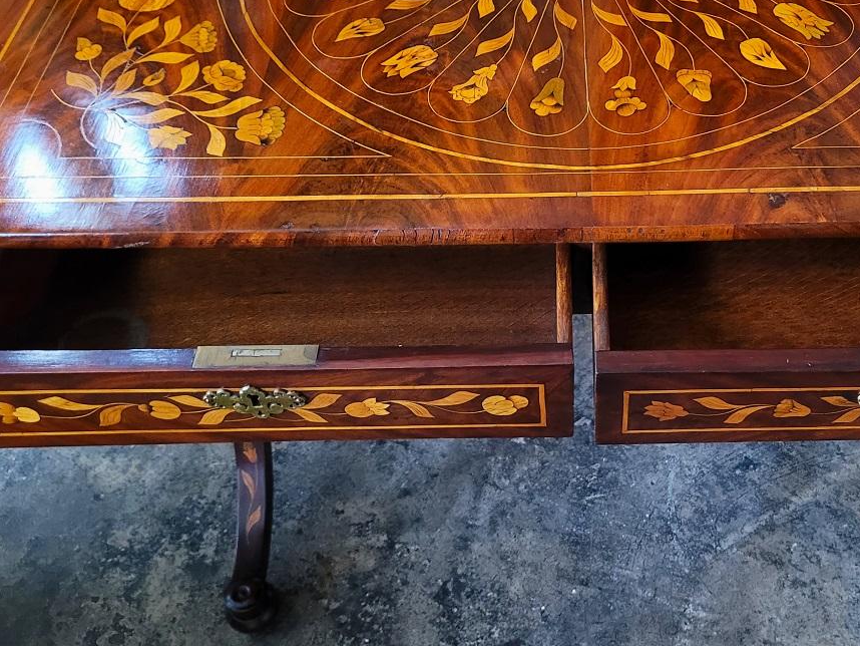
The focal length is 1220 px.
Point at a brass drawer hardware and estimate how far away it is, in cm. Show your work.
Location: (257, 356)
Edges: (194, 357), (318, 353)
Size in pixels = √((318 − 194)² + (357 − 353)²) = 124 px
Physical size ≈ 7.5 cm
Depth = focal length × physical size / size in pixels = 1220 × 7.5 / 124 = 73.8 cm
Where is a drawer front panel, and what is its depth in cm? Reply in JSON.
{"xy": [262, 406], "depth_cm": 77.1}
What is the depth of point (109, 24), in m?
0.855
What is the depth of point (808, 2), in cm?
87.6
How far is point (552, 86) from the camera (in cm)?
81.8
